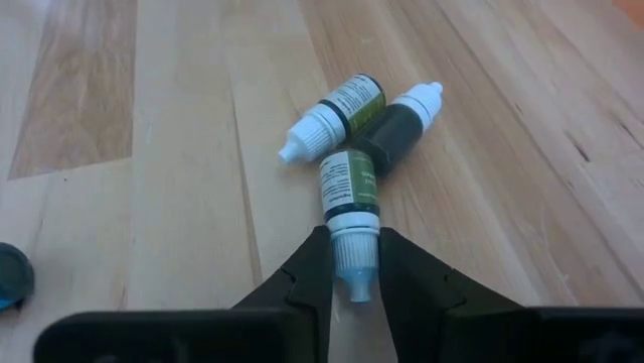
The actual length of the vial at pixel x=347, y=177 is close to 0.048 metres.
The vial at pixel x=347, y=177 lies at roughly 0.107 metres from the camera.
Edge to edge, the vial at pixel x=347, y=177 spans 0.016 metres.
